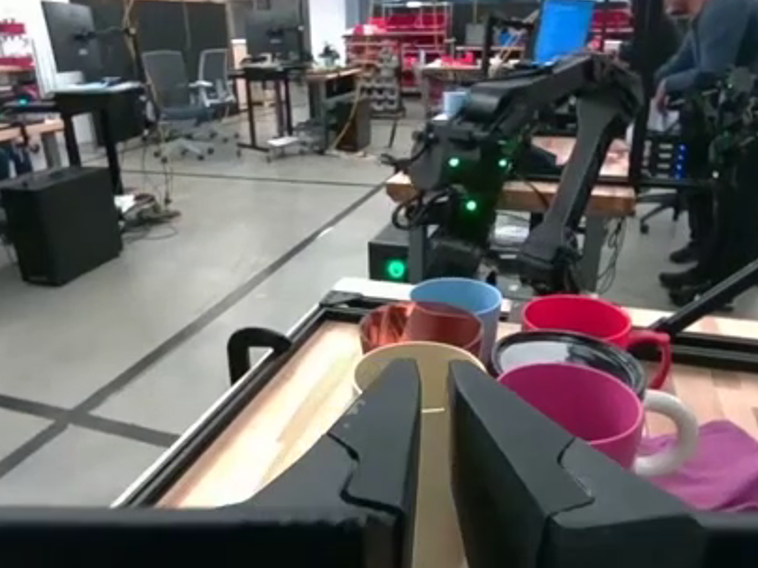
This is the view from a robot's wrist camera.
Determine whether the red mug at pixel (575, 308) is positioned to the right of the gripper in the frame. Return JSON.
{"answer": true}
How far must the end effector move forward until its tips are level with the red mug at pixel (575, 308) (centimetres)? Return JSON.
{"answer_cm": 37.6}
